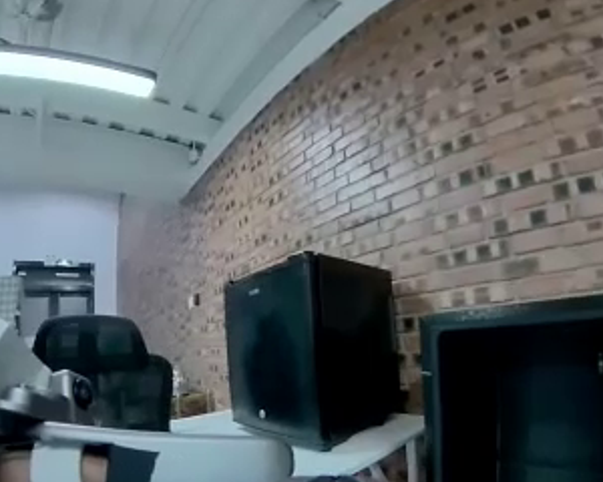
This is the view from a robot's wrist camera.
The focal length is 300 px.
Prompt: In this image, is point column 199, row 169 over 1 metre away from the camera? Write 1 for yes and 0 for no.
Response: 1

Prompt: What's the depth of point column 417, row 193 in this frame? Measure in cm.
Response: 95.2 centimetres

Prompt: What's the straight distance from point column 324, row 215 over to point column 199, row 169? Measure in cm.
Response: 166.1 centimetres

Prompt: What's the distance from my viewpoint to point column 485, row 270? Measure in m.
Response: 0.730 metres

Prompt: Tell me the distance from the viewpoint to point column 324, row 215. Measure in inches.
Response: 50.2 inches

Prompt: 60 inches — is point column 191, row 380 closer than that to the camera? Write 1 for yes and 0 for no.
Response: 0

